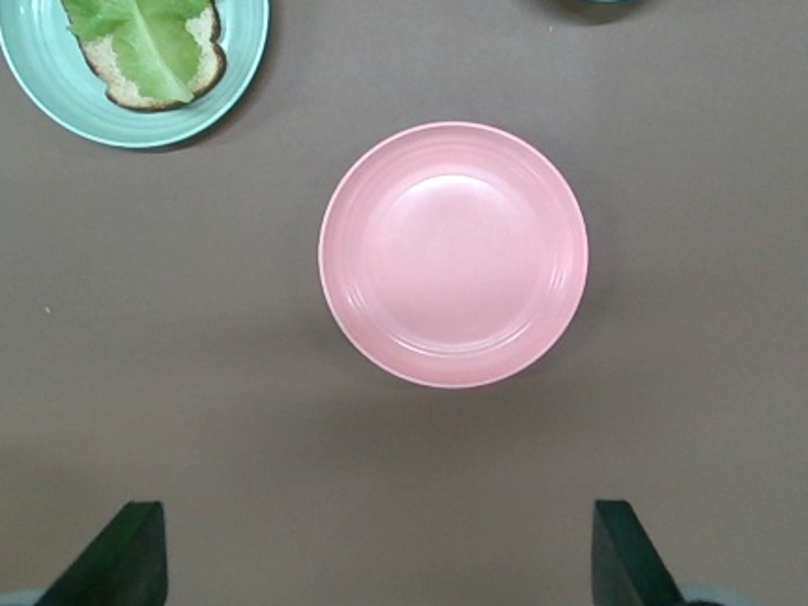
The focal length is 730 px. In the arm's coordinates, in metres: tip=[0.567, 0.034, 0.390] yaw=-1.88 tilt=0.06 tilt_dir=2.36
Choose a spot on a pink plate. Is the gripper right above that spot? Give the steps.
Pink plate: at (451, 255)
Spot straight below the gripper: (427, 252)
Offset right in the picture ≈ 0.018 m
Offset up in the picture ≈ -0.003 m
Picture right, in the arm's axes = (cos(yaw), sin(yaw)) = (cos(-1.88), sin(-1.88)) = (-0.304, -0.953)
Picture up, in the arm's axes = (-sin(yaw), cos(yaw)) = (0.953, -0.304)
Move = offset right · picture right + offset up · picture up = 0.018 · (-0.304, -0.953) + (-0.003) · (0.953, -0.304) = (-0.008, -0.016) m
Goal = tip + move = (0.567, 0.034) + (-0.008, -0.016) = (0.559, 0.018) m
Length of the move = √((-0.008)² + (-0.016)²) = 0.018 m
Lined up (within 0.02 m)? 0.018 < 0.02, so yes
